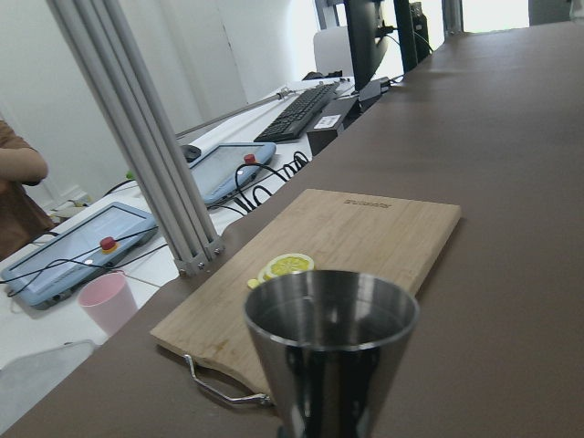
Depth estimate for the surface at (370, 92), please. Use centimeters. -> Approximately 122.3 cm.
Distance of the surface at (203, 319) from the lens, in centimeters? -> Approximately 46.5 cm.
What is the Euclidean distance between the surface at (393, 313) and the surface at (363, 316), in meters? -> Approximately 0.011 m.
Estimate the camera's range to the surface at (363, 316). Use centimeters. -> Approximately 13.8 cm.
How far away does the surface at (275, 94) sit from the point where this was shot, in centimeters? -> Approximately 157.4 cm.
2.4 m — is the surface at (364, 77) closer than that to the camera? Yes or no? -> Yes.
